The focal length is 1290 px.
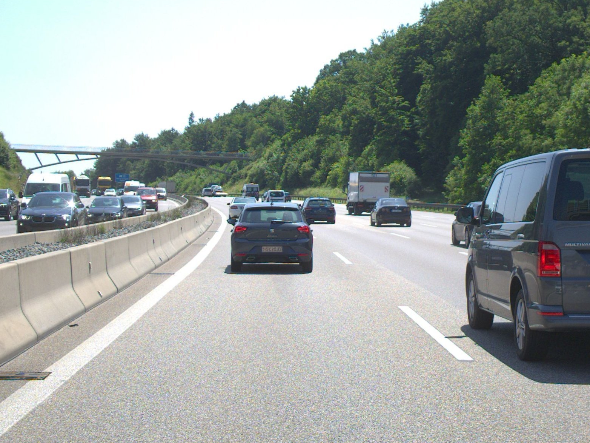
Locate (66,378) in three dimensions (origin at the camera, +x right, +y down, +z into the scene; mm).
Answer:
(-1934, 1317, 10984)

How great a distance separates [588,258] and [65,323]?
6705 millimetres

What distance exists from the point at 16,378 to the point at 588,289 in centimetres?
478

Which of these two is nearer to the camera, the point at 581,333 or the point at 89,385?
the point at 581,333

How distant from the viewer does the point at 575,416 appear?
361 inches

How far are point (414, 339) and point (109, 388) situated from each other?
187 inches

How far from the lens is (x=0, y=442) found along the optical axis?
8.20 metres

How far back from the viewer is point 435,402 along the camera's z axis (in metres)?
9.81

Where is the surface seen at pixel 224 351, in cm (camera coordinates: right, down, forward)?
(-71, 130, 1302)

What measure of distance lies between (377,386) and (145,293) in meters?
10.5

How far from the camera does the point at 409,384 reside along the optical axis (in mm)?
10770

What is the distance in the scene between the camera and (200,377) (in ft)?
36.5

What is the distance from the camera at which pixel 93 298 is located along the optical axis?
17.1m

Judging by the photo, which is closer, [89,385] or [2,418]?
[2,418]

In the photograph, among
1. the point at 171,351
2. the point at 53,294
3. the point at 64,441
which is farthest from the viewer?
the point at 53,294

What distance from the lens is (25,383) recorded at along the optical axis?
10774mm

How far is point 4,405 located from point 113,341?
426cm

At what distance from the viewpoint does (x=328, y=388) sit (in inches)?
411

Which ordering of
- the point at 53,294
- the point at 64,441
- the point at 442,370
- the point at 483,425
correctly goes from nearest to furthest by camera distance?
the point at 64,441
the point at 483,425
the point at 442,370
the point at 53,294

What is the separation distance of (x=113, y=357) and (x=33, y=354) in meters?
0.81

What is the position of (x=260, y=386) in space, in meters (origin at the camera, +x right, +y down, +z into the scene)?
(-0.28, 1.34, 10.56)

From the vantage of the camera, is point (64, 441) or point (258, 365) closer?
point (64, 441)

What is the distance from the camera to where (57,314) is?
14447 millimetres
